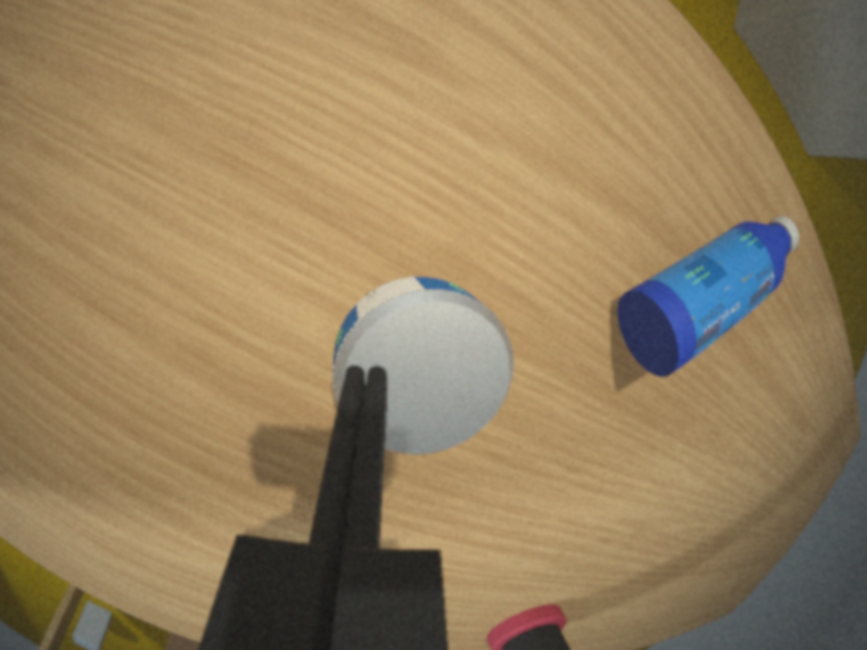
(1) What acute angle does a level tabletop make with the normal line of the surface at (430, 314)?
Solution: 90°
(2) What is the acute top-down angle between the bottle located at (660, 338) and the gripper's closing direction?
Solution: 23°
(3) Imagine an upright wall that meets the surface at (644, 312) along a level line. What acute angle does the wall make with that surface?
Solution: 0°
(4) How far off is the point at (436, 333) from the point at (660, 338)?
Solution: 0.127 m
